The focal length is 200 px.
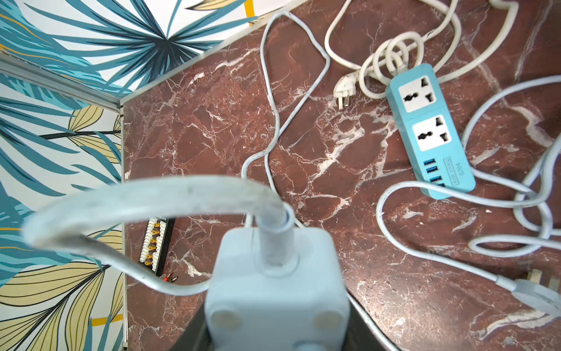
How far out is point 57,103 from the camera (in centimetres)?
51.7

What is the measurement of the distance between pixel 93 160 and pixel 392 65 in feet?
2.476

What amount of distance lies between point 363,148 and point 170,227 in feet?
1.440

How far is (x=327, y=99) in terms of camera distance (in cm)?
35.1

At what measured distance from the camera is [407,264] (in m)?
0.283

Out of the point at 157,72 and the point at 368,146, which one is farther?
the point at 157,72

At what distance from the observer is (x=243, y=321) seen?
6.3 cm

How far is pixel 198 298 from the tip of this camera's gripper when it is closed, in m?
0.408

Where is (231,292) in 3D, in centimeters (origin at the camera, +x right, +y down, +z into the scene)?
(-1.4, 3.6, 6.3)

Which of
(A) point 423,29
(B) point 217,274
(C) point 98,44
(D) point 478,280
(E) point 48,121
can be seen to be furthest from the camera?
(E) point 48,121

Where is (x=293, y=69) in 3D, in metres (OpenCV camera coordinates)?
(0.035, -0.188, 0.383)

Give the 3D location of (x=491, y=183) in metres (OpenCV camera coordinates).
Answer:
(0.282, 0.014, 0.256)

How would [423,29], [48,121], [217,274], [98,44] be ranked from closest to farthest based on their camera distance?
[217,274] < [423,29] < [98,44] < [48,121]

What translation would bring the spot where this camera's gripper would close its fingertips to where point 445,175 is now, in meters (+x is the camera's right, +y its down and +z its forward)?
(0.215, -0.047, 0.153)

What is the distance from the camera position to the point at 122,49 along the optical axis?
0.467 m

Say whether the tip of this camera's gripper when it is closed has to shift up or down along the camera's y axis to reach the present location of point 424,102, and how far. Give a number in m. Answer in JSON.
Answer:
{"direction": "up", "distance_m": 0.134}

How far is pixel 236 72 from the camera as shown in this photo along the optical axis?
17.19 inches

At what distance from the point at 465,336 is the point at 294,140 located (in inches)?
13.68

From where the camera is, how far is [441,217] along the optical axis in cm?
27.3

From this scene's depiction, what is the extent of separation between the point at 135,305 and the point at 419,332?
59.5cm

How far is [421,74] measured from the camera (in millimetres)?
247

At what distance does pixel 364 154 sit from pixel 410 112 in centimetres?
8.4

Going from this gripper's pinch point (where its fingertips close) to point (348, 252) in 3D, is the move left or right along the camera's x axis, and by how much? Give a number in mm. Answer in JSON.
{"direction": "right", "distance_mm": 115}

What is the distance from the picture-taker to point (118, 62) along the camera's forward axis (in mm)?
500

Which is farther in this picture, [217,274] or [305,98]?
[305,98]

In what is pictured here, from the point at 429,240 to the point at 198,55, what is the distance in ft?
1.972

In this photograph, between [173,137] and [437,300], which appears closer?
[437,300]
